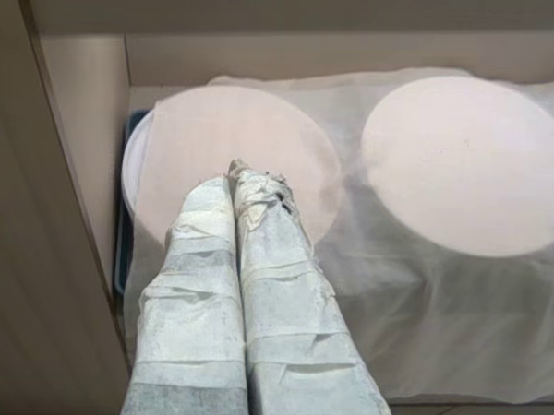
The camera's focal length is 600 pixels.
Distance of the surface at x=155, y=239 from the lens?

59.0 centimetres

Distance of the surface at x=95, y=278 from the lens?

51.8 centimetres

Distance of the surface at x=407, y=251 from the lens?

64.1 centimetres

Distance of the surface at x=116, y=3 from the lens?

29.2 centimetres

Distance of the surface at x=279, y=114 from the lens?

70.4 centimetres

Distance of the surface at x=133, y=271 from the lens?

59.2 centimetres

